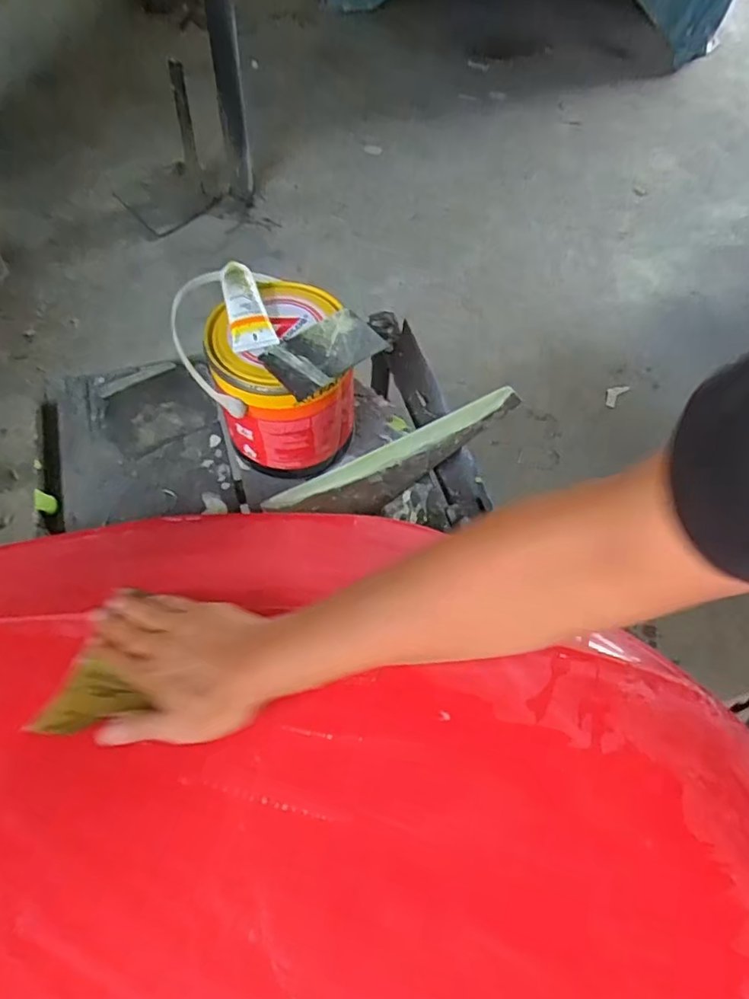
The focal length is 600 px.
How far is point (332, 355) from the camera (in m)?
0.58
